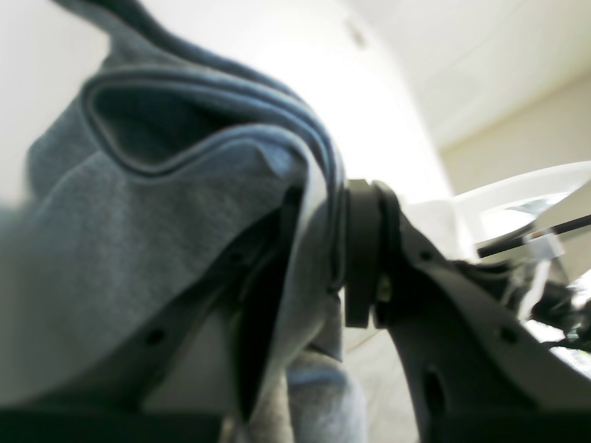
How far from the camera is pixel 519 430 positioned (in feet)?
0.126

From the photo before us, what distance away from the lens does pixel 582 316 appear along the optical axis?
16.22 inches

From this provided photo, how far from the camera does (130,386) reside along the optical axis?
0.055 metres

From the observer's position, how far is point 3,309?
127mm

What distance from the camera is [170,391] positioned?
55 mm
